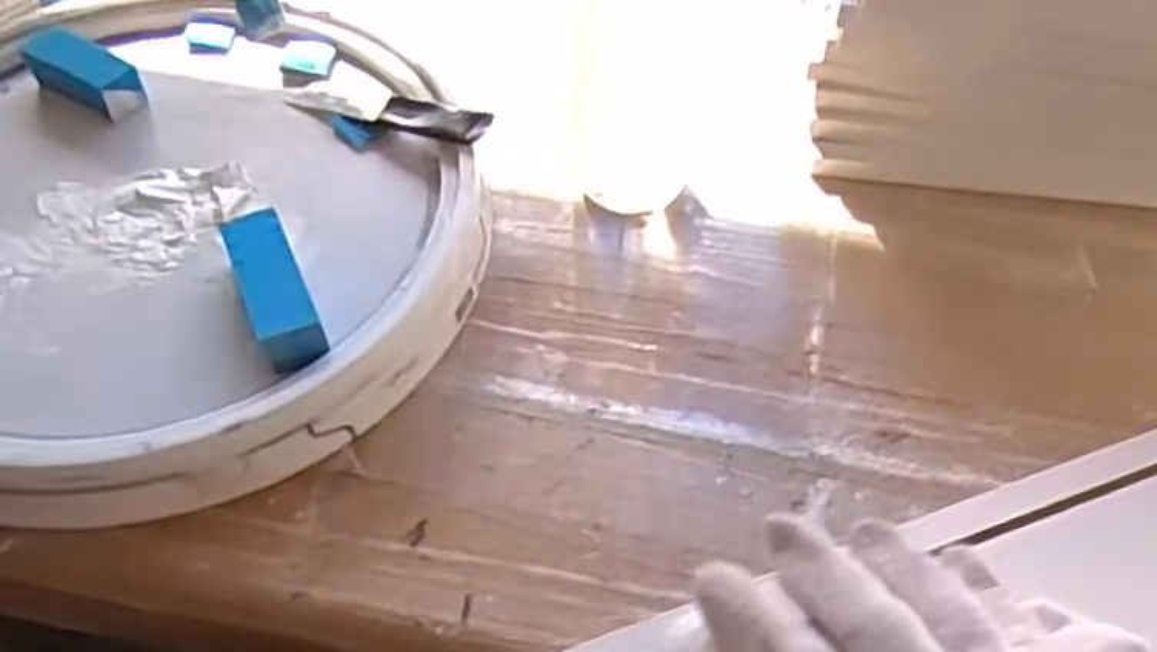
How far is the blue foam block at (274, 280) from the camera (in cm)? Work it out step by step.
Opposite edges: (241, 215), (302, 368)
Actual size ≈ 6.6 cm
Apparent size = √((302 - 241)² + (368 - 215)²) = 165 px
Focal length ≈ 1010 px
Depth = focal length · actual size / apparent size = 1010 · 6.6 / 165 = 40.4 cm
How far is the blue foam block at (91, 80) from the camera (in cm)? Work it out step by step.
Opposite edges: (23, 44), (147, 102)
Actual size ≈ 6.7 cm
Apparent size = √((147 - 23)² + (102 - 44)²) = 137 px
Depth = focal length · actual size / apparent size = 1010 · 6.7 / 137 = 49.4 cm
